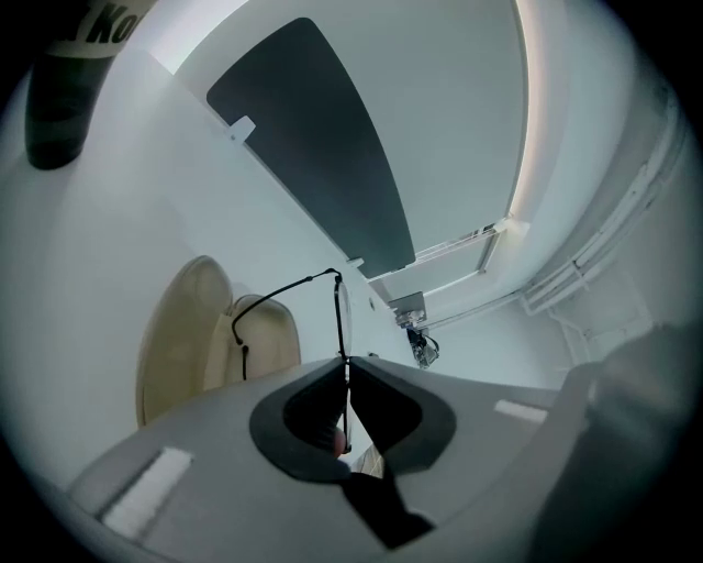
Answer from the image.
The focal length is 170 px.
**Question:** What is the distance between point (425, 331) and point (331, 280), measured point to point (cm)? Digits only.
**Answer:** 217.7

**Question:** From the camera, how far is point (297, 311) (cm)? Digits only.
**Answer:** 28.1

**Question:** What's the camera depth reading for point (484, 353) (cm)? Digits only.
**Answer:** 208.4

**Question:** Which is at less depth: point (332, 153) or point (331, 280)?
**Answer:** point (332, 153)

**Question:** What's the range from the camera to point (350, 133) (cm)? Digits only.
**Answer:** 27.1

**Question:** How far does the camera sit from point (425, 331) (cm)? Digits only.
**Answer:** 215.9

